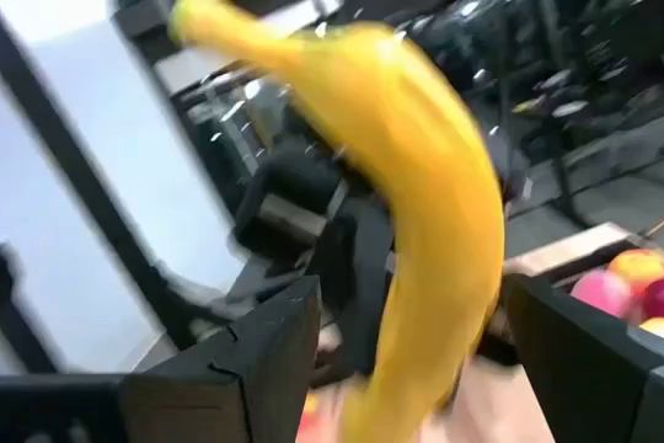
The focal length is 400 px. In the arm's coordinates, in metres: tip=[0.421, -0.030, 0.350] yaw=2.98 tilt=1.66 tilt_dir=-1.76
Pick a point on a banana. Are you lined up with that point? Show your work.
Banana: at (411, 209)
Going straight down, the gripper lands at: (420, 288)
Gap right in the image ≈ 0.005 m (measured in the arm's xy plane; from this camera angle, the point appears left of the landing spot)
Gap up in the image ≈ -0.001 m
Image right, in the arm's axes = (cos(yaw), sin(yaw)) = (cos(2.98), sin(2.98)) = (-0.987, 0.161)
Image up, in the arm's axes = (-sin(yaw), cos(yaw)) = (-0.161, -0.987)
Move = gap right × image right + gap up × image up = 0.005 × (-0.987, 0.161) + (-0.001) × (-0.161, -0.987) = (-0.005, 0.002) m
Goal = tip + move = (0.421, -0.030) + (-0.005, 0.002) = (0.416, -0.028) m
Distance to move = √((-0.005)² + 0.002²) = 0.005 m
Lined up (within 0.02 m)? 0.005 < 0.02, so yes
